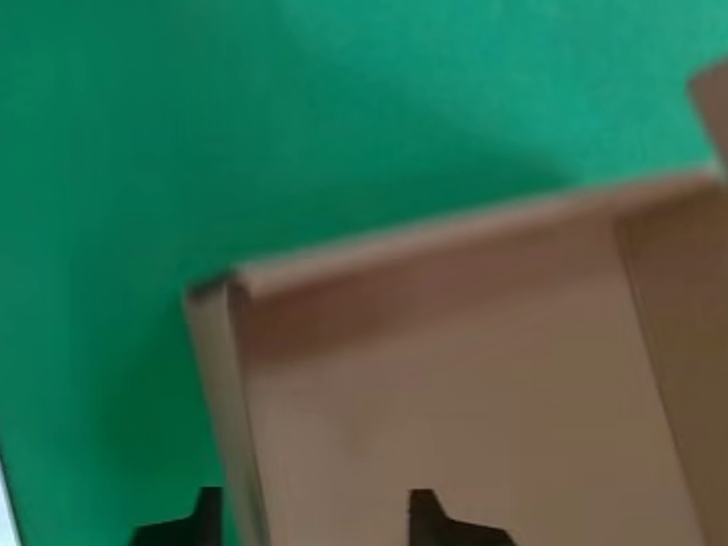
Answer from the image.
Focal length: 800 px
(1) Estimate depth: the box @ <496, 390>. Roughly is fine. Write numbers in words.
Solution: Twenty-seven centimetres.
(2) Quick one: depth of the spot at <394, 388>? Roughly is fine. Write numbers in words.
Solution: Twenty-six centimetres.
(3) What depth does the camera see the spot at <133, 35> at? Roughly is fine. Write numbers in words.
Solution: Twenty-four centimetres.
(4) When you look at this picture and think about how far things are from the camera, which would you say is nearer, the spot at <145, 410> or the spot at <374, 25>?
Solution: The spot at <145, 410>.
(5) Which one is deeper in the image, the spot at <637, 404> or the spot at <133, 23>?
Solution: The spot at <637, 404>.
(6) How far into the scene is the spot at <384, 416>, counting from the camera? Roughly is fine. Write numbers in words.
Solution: Twenty-six centimetres.
